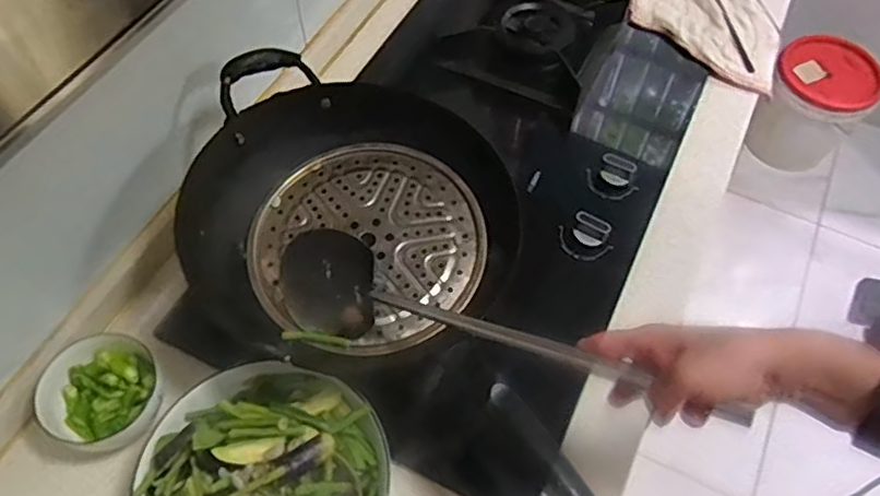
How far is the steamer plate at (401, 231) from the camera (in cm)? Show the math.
Opposite edges: (246, 248), (487, 248)
Physical span: about 24.9 cm
Span in the image = 487 - 246 = 241 px
Focal length: about 660 px
Distance = focal length * physical span / span in the image = 660 * 24.9 / 241 = 68.2 cm
